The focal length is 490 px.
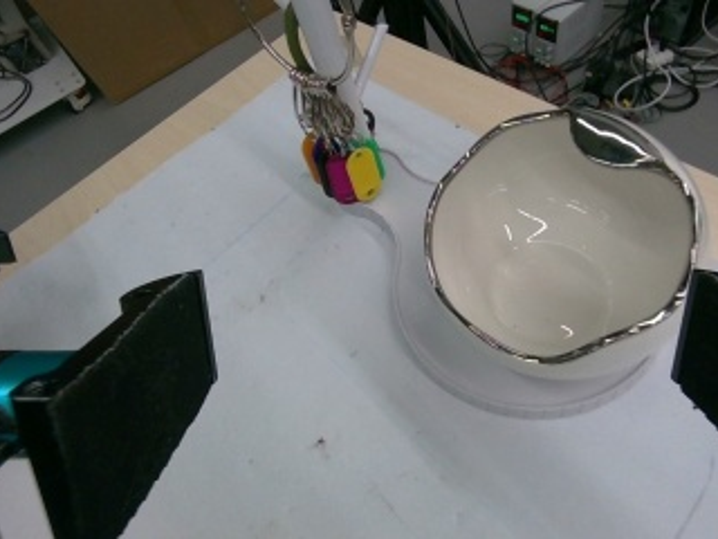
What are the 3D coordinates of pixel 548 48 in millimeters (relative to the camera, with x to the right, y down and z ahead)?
(509, -592, 1269)

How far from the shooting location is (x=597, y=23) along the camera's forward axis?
129.5 cm

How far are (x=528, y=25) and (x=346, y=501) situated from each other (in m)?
1.36

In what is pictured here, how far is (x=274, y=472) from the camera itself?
0.29 m

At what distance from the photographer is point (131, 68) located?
5.598 ft

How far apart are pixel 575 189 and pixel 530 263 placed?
0.175 ft

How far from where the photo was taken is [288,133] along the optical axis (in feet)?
1.46

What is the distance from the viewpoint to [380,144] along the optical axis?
0.41 m

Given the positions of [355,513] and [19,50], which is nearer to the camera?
[355,513]

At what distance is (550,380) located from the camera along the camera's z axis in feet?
0.86

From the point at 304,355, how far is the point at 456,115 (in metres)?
0.26

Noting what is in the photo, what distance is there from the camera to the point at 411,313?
30.6 cm

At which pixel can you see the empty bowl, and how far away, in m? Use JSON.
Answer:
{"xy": [559, 252], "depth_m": 0.285}

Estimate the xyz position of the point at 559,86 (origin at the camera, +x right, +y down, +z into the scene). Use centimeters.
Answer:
(54.0, -49.1, 127.2)

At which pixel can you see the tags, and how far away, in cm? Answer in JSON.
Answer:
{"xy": [344, 169], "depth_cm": 33.0}

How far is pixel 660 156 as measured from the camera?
0.666 feet

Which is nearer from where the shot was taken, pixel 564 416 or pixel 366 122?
pixel 564 416

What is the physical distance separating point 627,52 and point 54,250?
4.587 ft

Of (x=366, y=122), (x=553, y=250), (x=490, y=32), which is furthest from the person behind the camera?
(x=490, y=32)
